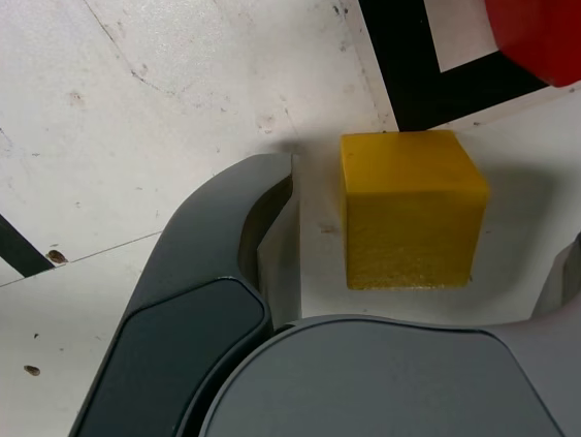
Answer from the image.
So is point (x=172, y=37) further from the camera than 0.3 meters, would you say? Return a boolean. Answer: False
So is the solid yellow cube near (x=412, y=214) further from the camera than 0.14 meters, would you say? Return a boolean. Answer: False
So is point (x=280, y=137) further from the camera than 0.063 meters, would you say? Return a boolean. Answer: True
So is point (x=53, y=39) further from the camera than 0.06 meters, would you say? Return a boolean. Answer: True
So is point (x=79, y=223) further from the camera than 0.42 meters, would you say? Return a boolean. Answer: False
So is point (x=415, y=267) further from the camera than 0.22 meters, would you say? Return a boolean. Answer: False
